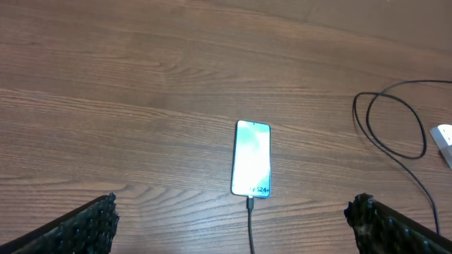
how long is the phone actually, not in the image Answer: It comes to about 157 mm.
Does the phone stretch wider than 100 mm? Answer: no
